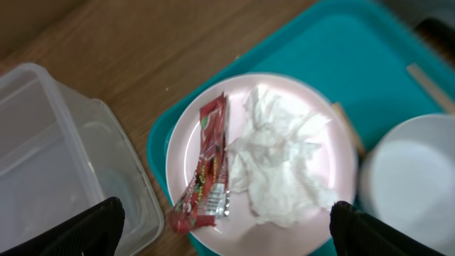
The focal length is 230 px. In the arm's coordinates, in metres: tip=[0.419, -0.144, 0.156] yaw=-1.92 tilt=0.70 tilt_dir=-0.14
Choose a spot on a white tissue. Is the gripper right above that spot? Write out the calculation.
White tissue: pixel (271, 152)
Going straight down, the gripper lands at: (251, 193)
Error right in the image ≈ 0.021 m
Error up in the image ≈ 0.041 m
Image right, in the arm's axes = (cos(yaw), sin(yaw)) = (cos(-1.92), sin(-1.92)) = (-0.342, -0.940)
Image up, in the arm's axes = (-sin(yaw), cos(yaw)) = (0.940, -0.342)
Move = error right * image right + error up * image up = 0.021 * (-0.342, -0.940) + 0.041 * (0.940, -0.342) = (0.031, -0.034) m
Target = tip + move = (0.419, -0.144) + (0.031, -0.034) = (0.450, -0.178) m
Distance to move = sqrt(0.031^2 + (-0.034)^2) = 0.046 m
Lined up (within 0.02 m)? 0.046 >= 0.02, so no
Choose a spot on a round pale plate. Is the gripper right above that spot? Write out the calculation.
Round pale plate: pixel (239, 237)
Going straight down, the gripper lands at: (251, 193)
Error right in the image ≈ -0.013 m
Error up in the image ≈ -0.043 m
Image right, in the arm's axes = (cos(yaw), sin(yaw)) = (cos(-1.92), sin(-1.92)) = (-0.342, -0.940)
Image up, in the arm's axes = (-sin(yaw), cos(yaw)) = (0.940, -0.342)
Move = error right * image right + error up * image up = -0.013 * (-0.342, -0.940) + (-0.043) * (0.940, -0.342) = (-0.036, 0.027) m
Target = tip + move = (0.419, -0.144) + (-0.036, 0.027) = (0.383, -0.117) m
Distance to move = sqrt((-0.036)^2 + 0.027^2) = 0.045 m
Lined up (within 0.02 m)? 0.045 >= 0.02, so no
